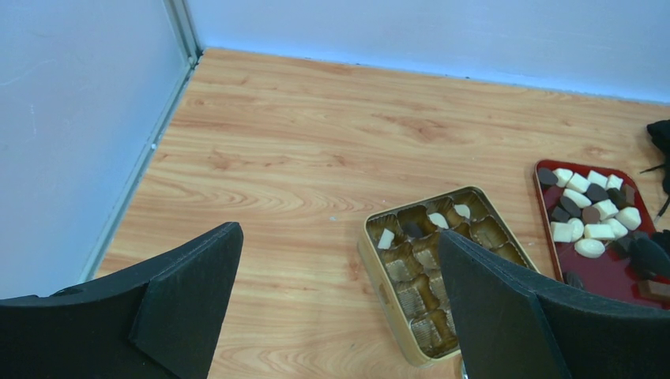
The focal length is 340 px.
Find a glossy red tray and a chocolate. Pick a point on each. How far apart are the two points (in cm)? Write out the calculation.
Glossy red tray: pixel (607, 276), depth: about 47.2 cm
Chocolate: pixel (566, 203), depth: about 51.2 cm
Gap across the image: about 10.7 cm
Depth gap = 51.2 - 47.2 = 4.0 cm
Distance = sqrt(gap across the image^2 + depth gap^2) = sqrt(10.7^2 + 4.0^2) = 11.4 cm
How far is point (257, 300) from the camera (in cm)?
42.2
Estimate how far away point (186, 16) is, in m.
0.638
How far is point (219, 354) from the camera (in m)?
0.386
